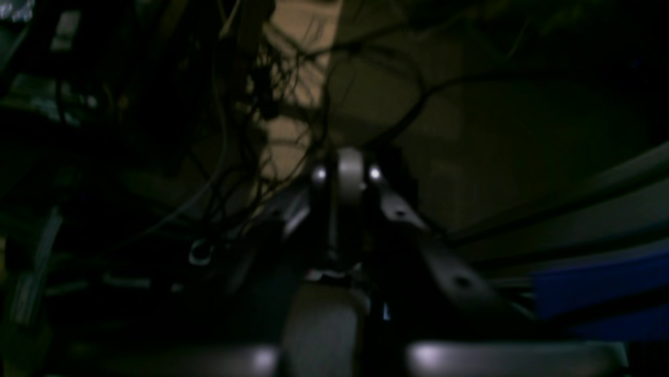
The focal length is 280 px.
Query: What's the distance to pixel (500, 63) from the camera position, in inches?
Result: around 40.5 in
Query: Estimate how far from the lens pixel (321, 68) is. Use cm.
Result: around 95.2 cm
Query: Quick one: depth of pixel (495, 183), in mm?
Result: around 874 mm
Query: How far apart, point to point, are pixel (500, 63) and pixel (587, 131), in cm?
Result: around 37.5 cm
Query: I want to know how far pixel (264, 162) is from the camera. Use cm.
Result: around 82.5 cm
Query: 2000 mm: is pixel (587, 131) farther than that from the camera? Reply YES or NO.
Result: NO
